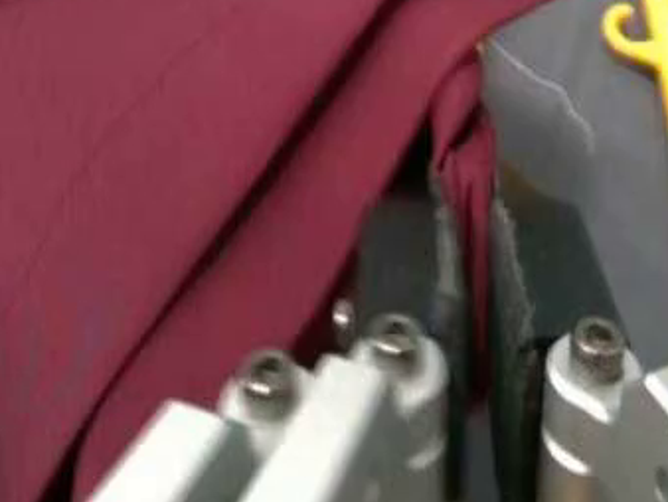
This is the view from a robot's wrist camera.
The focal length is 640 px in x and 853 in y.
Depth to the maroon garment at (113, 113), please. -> about 16.7 cm
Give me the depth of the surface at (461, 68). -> about 14.6 cm
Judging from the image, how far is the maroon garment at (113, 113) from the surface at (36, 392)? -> about 5.3 cm
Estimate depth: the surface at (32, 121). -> about 17.3 cm
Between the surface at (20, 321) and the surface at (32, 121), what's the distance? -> about 4.0 cm
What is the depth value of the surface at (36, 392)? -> about 15.3 cm
